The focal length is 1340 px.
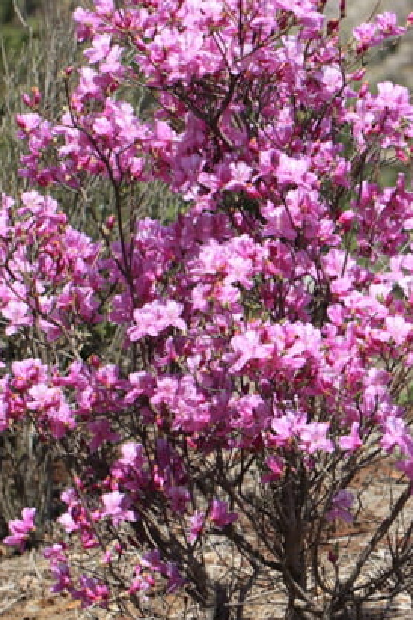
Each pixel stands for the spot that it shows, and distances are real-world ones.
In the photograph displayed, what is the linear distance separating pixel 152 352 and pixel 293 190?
518mm

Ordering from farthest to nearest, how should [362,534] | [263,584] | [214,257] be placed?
[362,534]
[263,584]
[214,257]

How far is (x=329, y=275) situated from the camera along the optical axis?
8.81ft

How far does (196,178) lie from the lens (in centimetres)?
273

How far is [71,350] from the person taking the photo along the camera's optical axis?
305 cm

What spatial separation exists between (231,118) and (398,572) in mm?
1048

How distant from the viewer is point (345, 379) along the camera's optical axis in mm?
2516

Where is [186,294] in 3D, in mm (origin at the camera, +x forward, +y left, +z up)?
(2778, 42, 31)

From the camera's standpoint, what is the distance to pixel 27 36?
486 centimetres

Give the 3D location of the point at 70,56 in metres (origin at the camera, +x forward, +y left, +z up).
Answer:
(4.63, 0.47, 0.87)

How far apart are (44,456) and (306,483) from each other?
1.99m

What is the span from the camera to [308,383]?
8.25 ft

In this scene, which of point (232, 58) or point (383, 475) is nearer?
point (232, 58)

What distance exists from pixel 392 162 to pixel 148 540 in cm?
102

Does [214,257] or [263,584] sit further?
[263,584]

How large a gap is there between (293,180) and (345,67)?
398mm

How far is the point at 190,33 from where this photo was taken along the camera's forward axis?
101 inches

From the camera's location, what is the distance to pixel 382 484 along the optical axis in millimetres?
4714

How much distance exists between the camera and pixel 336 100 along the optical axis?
9.18 feet

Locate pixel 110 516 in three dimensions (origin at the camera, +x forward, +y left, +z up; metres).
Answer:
(2.87, 0.20, -0.44)

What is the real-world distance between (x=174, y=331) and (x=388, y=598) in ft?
2.53

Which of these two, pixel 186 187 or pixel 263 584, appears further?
pixel 263 584

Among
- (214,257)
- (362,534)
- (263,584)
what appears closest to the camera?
(214,257)
